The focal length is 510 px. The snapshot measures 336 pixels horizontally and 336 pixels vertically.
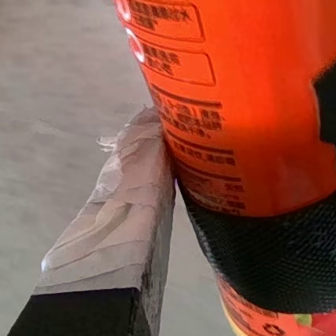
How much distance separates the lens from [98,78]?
156 mm

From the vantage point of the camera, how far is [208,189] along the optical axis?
11.3 centimetres

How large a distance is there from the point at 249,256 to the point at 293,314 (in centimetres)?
2.2

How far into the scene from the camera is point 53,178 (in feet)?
0.51

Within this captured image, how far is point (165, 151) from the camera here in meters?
0.12

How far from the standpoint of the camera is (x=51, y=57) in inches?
5.70

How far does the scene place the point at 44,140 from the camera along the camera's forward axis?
15.1 centimetres

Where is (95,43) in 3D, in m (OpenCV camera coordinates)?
(-0.021, -0.037, 0.151)

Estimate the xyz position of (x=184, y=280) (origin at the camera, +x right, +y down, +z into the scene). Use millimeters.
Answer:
(7, 43, 199)

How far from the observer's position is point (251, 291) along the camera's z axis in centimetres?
12.7

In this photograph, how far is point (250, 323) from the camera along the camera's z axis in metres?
0.14

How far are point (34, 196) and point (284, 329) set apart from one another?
3.14 inches

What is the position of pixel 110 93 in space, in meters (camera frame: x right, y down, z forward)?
(-0.017, -0.023, 0.159)

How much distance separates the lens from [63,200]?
16.1cm
